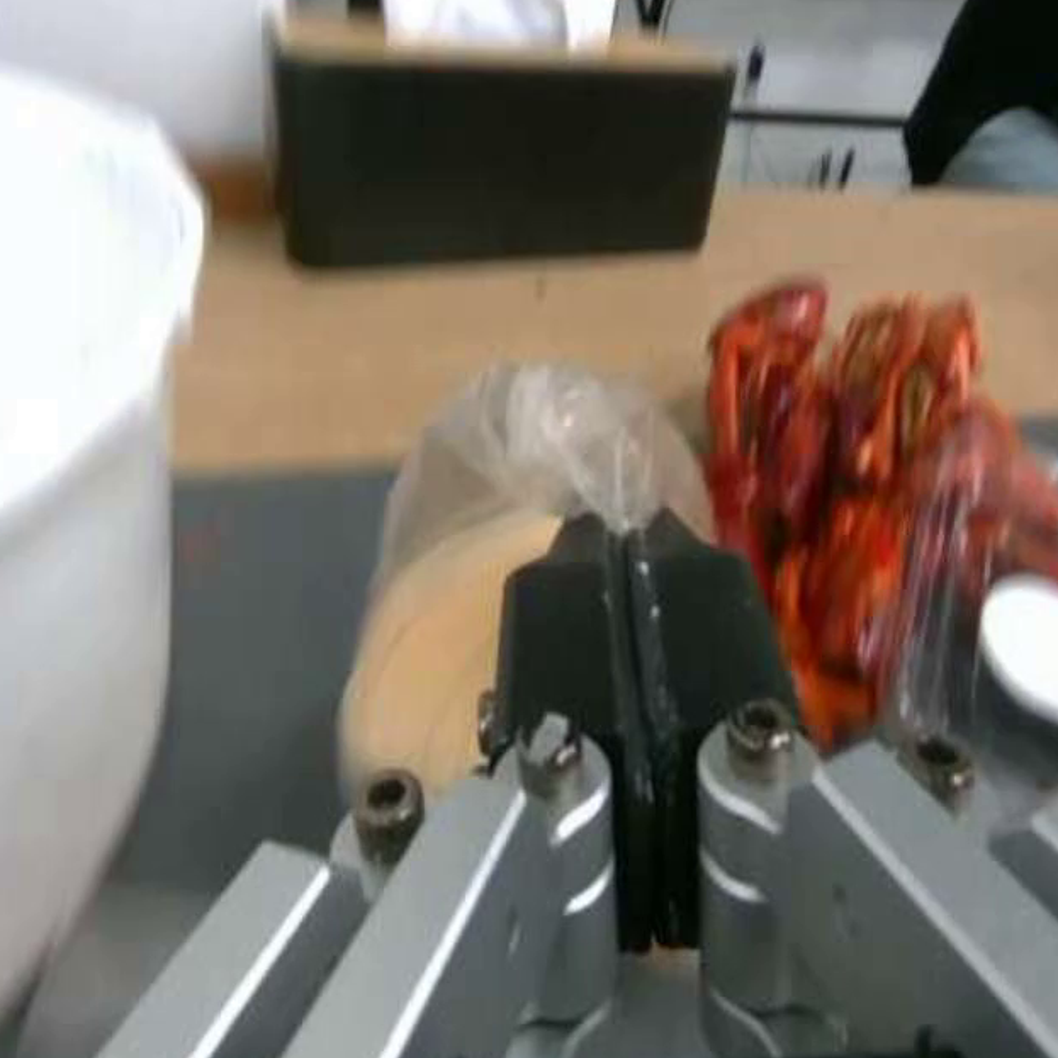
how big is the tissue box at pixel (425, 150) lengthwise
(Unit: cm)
A ruler laid along the tissue box at pixel (425, 150) would read about 21.9 centimetres.
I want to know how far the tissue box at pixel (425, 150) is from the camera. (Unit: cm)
As far as I can tell, the tissue box at pixel (425, 150) is 37.1 centimetres from the camera.
